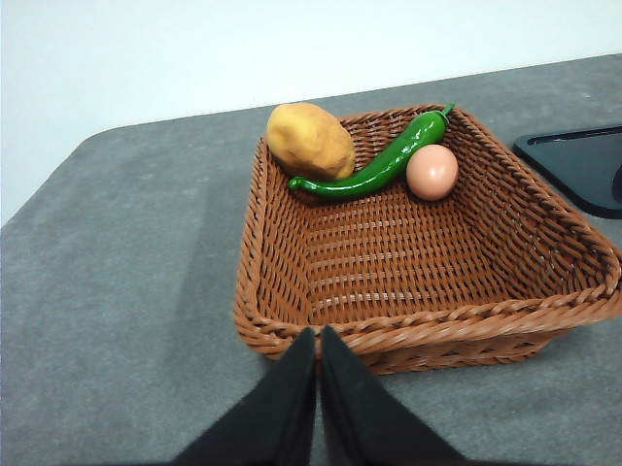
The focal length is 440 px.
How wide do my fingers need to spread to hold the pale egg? 4.3 cm
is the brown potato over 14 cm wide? no
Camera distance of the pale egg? 36.0 cm
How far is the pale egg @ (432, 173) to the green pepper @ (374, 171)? 5.4 cm
